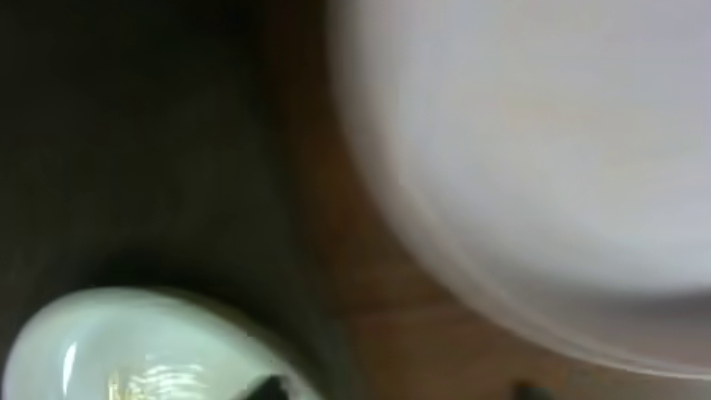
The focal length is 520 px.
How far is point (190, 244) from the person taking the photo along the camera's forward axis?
219 millimetres

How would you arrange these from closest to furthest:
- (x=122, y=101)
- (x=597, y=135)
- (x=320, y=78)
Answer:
(x=597, y=135)
(x=320, y=78)
(x=122, y=101)

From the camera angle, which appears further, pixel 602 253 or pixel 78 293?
pixel 78 293

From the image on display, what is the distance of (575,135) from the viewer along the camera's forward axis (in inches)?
6.03

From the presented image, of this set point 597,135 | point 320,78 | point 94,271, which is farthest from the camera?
point 94,271

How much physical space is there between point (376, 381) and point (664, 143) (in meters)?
0.14

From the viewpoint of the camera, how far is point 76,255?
0.801 feet

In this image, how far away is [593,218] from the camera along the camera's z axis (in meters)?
0.16

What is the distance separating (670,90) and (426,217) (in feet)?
0.28

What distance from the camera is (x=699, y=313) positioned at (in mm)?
151

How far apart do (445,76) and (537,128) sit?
3.3 cm

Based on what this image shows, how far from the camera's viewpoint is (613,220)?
155 millimetres

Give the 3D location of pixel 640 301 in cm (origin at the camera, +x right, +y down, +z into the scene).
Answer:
(9.2, 3.3, 15.7)

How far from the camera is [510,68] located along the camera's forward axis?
0.15 metres

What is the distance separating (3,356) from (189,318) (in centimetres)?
13.5

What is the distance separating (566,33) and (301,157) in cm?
9.8

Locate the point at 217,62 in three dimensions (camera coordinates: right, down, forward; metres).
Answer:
(-0.049, -0.050, 0.192)

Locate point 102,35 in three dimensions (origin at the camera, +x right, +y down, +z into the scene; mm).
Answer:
(-97, -63, 206)

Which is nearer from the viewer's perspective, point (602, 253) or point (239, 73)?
point (602, 253)

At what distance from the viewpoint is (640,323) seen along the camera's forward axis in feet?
0.52

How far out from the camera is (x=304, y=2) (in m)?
0.17

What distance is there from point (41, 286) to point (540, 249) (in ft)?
0.77

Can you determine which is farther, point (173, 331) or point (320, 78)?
point (173, 331)
